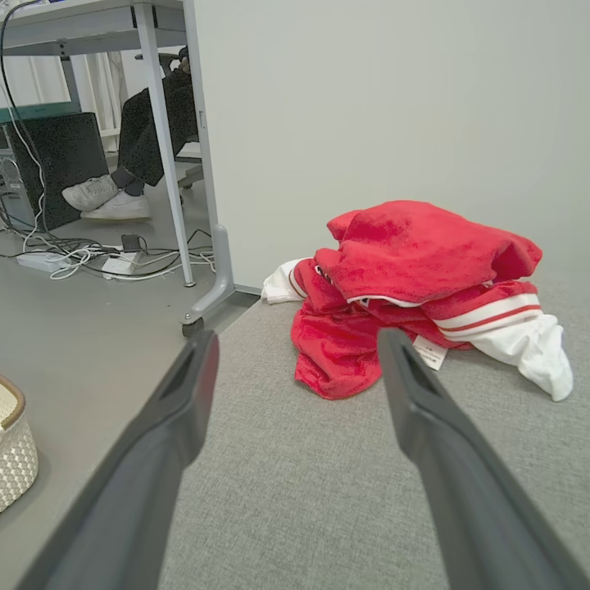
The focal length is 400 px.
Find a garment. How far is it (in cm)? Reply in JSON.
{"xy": [422, 273], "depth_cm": 26.4}
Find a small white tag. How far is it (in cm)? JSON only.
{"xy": [436, 349], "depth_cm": 30.5}
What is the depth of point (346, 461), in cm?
23.7
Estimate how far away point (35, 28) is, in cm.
105.6
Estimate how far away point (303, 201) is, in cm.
91.4
